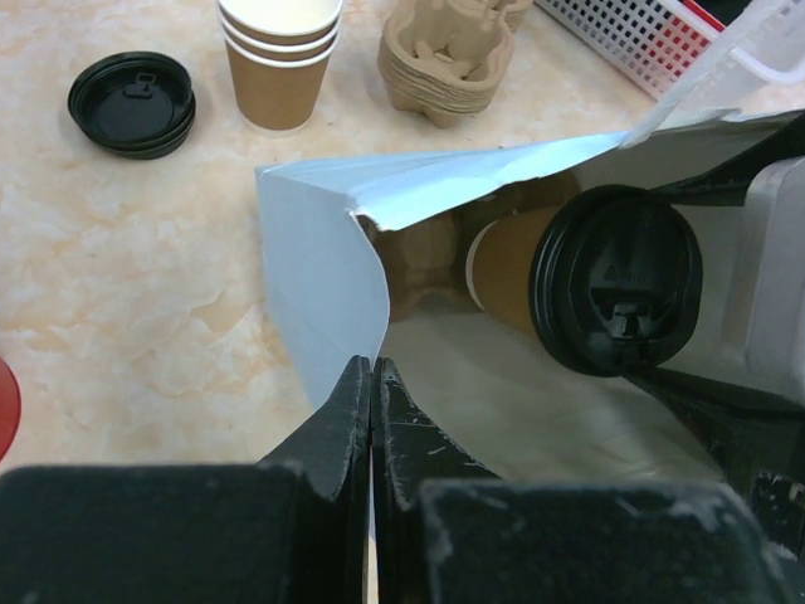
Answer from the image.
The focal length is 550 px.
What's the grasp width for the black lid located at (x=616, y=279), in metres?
0.072m
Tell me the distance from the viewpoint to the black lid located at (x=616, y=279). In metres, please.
0.239m
